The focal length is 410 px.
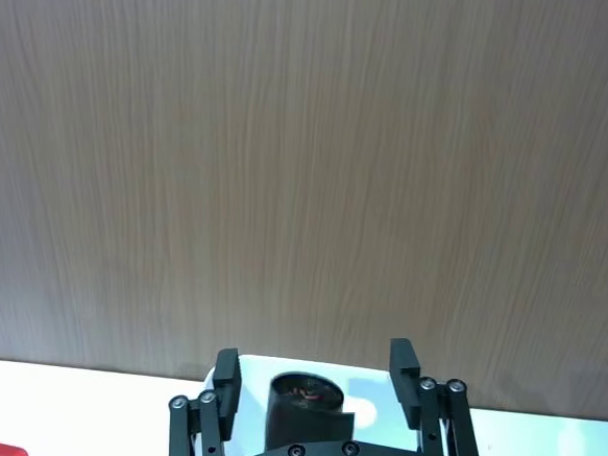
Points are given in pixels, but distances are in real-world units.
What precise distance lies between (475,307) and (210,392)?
34.5 centimetres

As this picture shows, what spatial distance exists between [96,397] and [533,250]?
0.471m

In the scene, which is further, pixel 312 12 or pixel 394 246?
pixel 394 246

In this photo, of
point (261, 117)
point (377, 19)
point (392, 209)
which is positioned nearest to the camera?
point (377, 19)

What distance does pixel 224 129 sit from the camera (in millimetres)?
359

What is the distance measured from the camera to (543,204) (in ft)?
1.216

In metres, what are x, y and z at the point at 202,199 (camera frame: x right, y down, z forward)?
(-0.095, -0.026, 0.385)

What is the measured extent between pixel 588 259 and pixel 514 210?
0.094 metres

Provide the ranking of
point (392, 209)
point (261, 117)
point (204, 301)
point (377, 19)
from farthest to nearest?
point (204, 301), point (392, 209), point (261, 117), point (377, 19)

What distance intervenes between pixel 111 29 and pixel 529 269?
1.418 feet

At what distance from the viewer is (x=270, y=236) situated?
396 mm

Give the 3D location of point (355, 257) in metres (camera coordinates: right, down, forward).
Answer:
(0.050, 0.028, 0.401)

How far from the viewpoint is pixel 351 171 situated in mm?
368

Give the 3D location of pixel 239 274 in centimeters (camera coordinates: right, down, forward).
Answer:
(-6.5, 4.7, 41.4)

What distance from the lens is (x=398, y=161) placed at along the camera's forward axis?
14.26 inches

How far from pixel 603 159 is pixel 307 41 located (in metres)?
0.274

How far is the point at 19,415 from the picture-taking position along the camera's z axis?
40.8 centimetres

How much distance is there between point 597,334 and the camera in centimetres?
42.0

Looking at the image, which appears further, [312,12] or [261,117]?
[261,117]

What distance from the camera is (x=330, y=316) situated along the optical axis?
0.428m

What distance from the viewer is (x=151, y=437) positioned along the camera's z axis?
396mm

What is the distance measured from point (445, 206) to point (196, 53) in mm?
254

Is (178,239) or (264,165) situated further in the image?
(178,239)
